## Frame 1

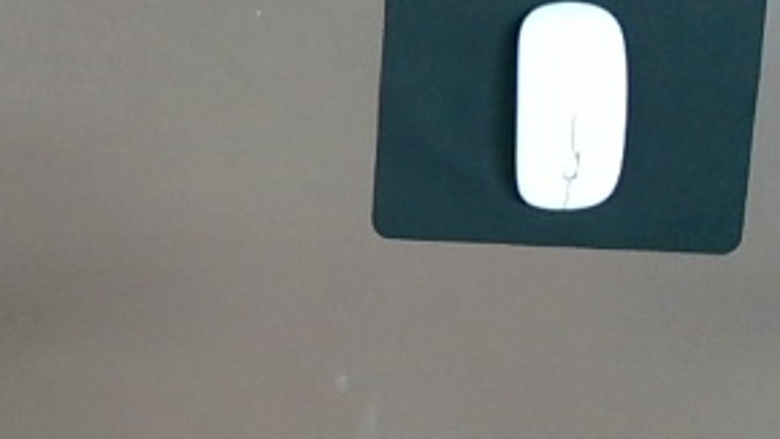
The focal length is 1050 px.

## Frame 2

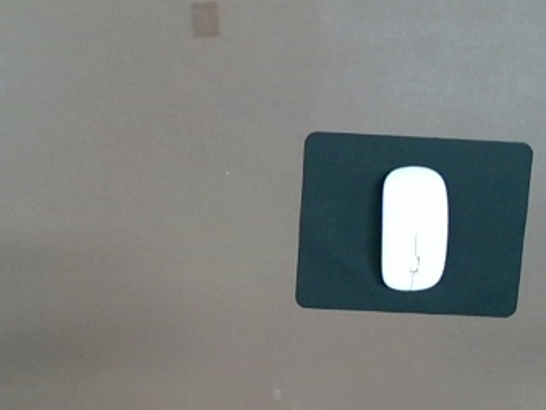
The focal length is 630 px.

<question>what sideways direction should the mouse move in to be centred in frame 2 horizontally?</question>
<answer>left</answer>
